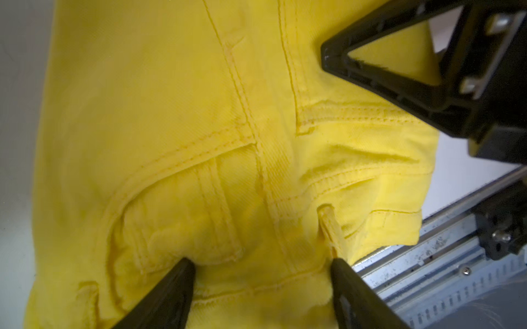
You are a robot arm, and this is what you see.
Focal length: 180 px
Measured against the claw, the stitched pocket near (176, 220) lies left.
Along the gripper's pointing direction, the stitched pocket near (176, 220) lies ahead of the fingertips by 8 millimeters.
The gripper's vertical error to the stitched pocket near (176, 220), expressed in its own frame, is 23 millimeters up.
